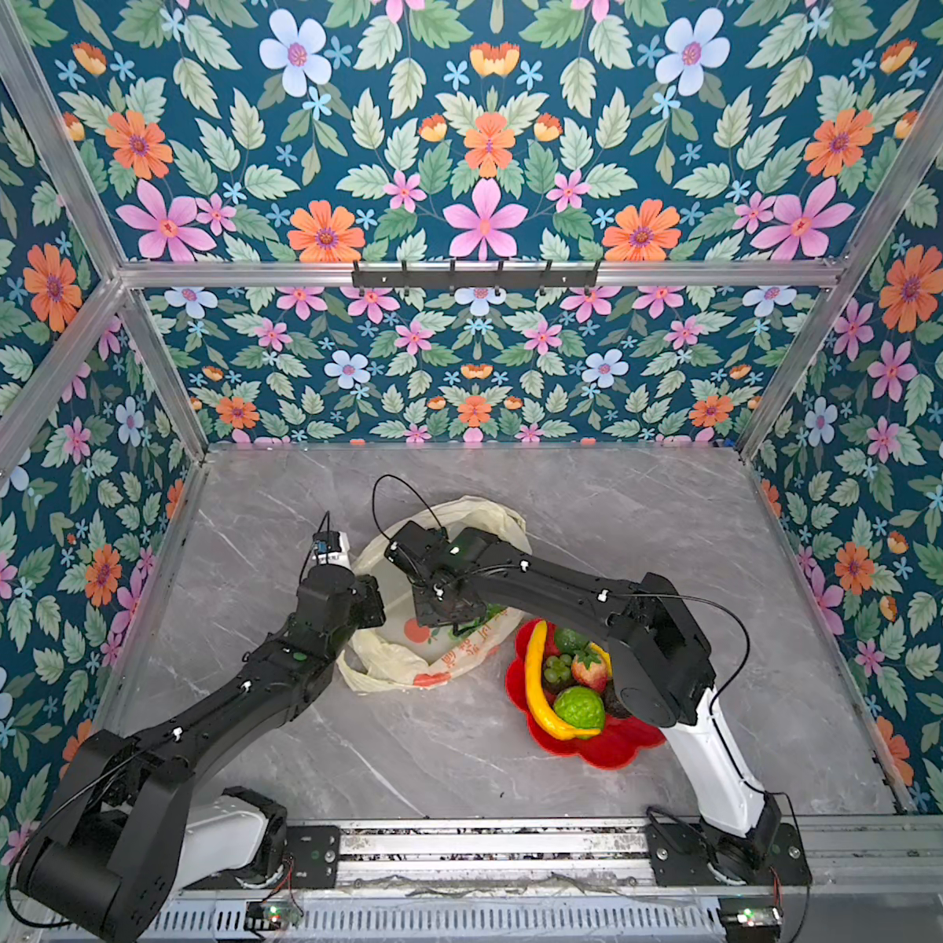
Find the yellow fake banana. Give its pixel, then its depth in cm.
(548, 714), 82.2 cm
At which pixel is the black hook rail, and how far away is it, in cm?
(453, 279), 93.2 cm
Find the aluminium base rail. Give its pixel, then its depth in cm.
(537, 851), 76.8 cm
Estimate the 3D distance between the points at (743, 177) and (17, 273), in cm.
102.6
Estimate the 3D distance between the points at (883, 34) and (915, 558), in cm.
69.2
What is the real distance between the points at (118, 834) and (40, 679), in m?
0.518
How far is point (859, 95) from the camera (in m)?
0.770
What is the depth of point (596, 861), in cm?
76.4
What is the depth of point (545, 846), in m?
0.769
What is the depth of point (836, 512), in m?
1.006
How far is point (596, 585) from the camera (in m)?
0.588
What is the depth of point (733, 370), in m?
1.125
